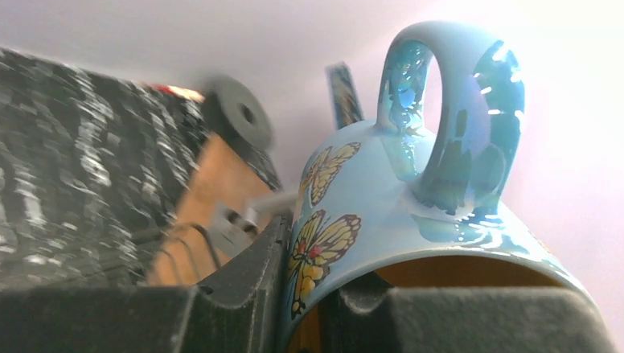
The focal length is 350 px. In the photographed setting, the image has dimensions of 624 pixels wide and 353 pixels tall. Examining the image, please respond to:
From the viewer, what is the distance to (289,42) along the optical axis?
0.763 meters

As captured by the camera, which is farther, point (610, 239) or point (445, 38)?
point (610, 239)

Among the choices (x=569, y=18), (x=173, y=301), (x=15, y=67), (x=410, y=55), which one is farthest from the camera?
(x=569, y=18)

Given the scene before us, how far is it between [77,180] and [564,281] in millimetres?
539

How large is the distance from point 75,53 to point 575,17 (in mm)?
906

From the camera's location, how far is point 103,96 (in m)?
0.569

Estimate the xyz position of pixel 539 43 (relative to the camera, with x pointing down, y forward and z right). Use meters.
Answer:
(-0.273, 0.719, 0.465)

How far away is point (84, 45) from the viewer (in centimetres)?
51.4

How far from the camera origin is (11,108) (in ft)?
1.411

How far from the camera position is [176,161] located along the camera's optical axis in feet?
2.143

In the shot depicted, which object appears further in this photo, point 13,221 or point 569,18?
point 569,18

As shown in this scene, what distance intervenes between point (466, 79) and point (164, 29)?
60.2 cm

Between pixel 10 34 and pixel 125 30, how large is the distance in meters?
0.142

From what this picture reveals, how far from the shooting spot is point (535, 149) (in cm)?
72.4

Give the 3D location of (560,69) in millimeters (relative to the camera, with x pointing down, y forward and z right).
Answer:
(-215, 706, 499)

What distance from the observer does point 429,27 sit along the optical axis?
9.1 cm

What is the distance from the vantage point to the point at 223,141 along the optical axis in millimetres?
804

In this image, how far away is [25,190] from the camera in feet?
1.309

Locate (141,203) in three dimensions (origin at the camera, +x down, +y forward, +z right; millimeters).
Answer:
(43, 537, -267)

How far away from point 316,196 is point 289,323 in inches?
1.65

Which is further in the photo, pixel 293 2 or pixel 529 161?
pixel 529 161

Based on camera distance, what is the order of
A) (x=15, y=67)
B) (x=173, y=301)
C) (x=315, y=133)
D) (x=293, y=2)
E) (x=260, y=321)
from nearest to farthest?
1. (x=173, y=301)
2. (x=260, y=321)
3. (x=15, y=67)
4. (x=293, y=2)
5. (x=315, y=133)

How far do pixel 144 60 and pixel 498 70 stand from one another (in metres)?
0.660
